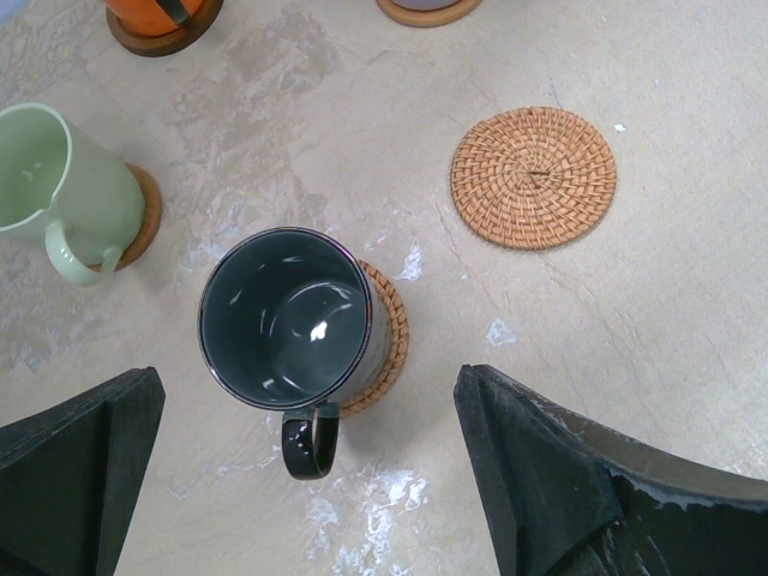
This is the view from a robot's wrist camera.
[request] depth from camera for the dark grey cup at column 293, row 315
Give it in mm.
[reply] 334 millimeters
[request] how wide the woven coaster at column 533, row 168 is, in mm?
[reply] 99 millimeters
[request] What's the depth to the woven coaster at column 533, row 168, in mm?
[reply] 325 millimeters
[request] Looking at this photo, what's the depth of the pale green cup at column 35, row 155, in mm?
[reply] 355 millimeters
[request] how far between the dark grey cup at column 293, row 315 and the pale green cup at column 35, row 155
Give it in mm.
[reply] 213 millimeters
